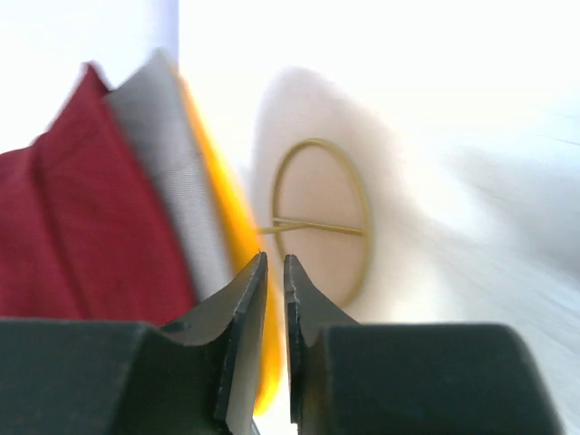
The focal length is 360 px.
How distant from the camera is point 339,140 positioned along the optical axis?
26.1cm

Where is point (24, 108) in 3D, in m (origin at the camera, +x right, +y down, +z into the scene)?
(-0.426, -0.183, 0.561)

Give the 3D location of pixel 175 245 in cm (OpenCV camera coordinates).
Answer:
(-4.8, 0.9, 14.9)

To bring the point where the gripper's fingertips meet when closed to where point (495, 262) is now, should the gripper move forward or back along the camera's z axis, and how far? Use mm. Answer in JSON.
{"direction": "forward", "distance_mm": 22}

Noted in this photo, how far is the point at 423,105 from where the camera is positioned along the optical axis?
0.195 m

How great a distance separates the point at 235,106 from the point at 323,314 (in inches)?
14.60

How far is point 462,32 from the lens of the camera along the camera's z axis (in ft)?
0.559

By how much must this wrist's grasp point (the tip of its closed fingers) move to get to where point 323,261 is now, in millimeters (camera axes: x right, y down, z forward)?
(34, 15, 147)

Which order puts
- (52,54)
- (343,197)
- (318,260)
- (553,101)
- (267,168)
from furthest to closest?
(52,54)
(267,168)
(318,260)
(343,197)
(553,101)

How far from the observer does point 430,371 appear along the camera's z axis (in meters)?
0.032

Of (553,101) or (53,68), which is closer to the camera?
(553,101)

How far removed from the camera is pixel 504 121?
159 mm

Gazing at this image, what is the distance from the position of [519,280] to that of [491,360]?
157mm

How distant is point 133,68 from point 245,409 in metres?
0.658

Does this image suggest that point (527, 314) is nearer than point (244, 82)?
Yes

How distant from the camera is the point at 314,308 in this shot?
0.293 feet

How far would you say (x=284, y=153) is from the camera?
33.0 cm

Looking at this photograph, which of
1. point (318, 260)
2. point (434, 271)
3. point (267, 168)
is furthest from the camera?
point (267, 168)

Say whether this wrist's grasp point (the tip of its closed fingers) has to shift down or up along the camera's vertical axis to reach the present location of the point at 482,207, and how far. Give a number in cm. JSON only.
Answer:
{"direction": "up", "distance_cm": 2.4}

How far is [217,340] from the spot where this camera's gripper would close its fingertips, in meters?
0.088

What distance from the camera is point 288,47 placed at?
30.2cm

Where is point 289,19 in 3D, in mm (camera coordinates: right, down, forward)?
(-1, -171, 296)

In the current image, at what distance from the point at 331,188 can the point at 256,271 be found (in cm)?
16.6

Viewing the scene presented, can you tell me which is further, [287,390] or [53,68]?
[53,68]

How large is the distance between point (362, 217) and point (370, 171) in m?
0.033

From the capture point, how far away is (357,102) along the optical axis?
23.9 centimetres

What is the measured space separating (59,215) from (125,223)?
33 millimetres
